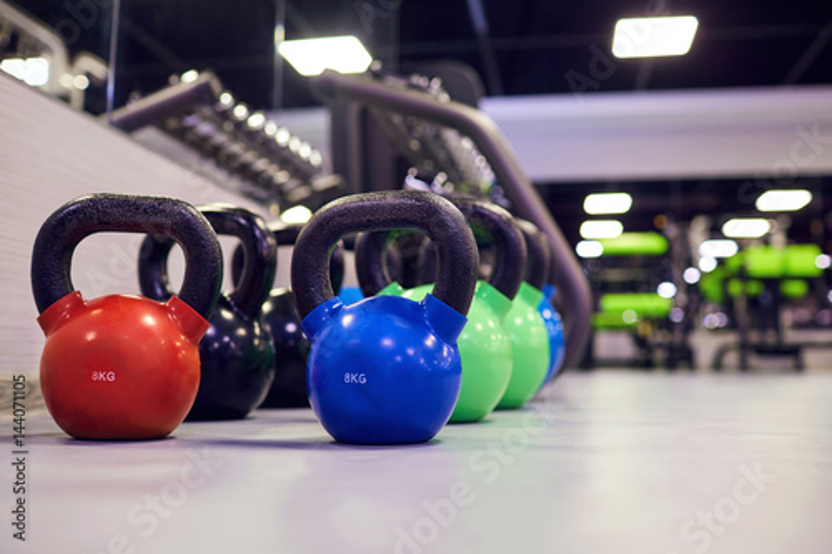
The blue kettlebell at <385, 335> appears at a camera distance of 1.03 meters.
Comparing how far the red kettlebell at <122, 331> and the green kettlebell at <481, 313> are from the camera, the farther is the green kettlebell.
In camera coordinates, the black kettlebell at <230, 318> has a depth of 1.25 meters.
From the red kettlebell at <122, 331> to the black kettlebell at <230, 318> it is 0.21 meters.
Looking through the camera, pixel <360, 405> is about 1.03 meters away.
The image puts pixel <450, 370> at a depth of 1.05 meters.
